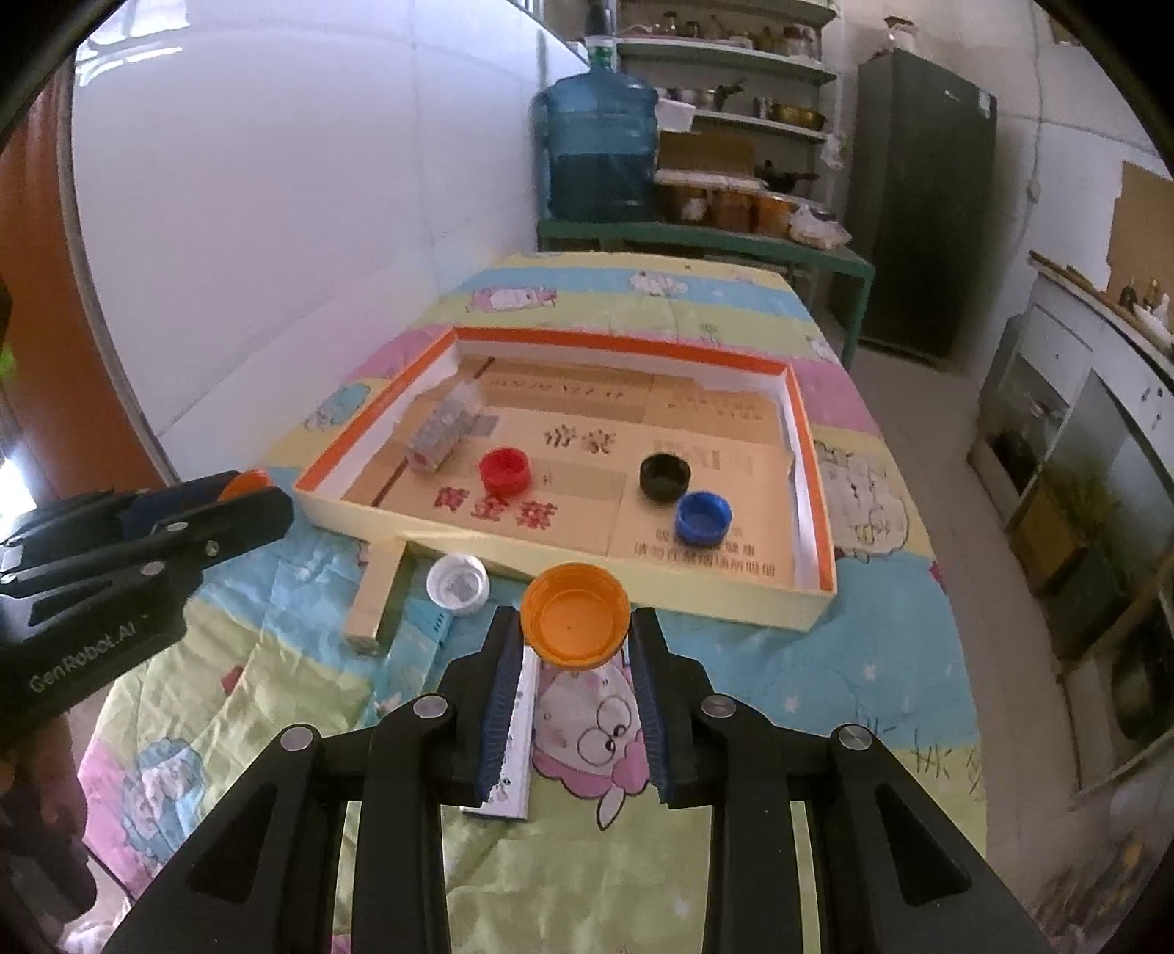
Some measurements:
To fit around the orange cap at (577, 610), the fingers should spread 3 centimetres.
